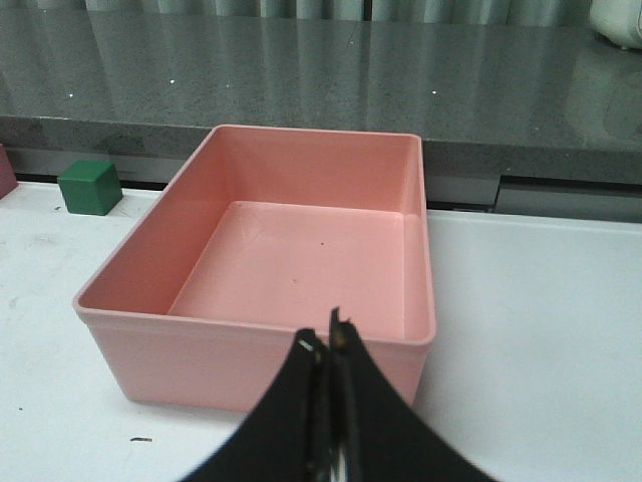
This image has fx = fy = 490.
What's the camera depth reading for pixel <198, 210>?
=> 0.516m
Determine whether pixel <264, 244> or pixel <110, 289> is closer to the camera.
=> pixel <110, 289>
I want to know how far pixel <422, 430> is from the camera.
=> 0.073m
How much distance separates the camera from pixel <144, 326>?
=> 0.323m
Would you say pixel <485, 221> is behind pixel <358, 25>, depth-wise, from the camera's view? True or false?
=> false
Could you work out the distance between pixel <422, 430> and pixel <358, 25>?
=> 1.048m
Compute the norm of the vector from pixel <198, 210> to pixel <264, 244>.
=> 0.080m
